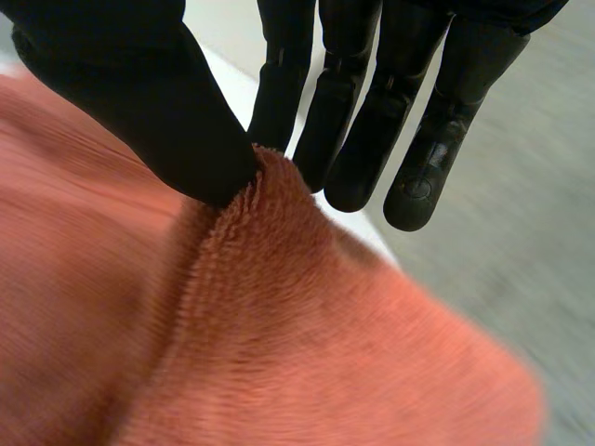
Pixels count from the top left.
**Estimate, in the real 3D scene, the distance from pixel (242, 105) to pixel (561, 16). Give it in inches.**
about 20.6in

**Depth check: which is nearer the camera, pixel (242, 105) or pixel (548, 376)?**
pixel (548, 376)

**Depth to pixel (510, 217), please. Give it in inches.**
about 21.5in

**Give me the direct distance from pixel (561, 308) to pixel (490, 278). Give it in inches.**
about 3.6in

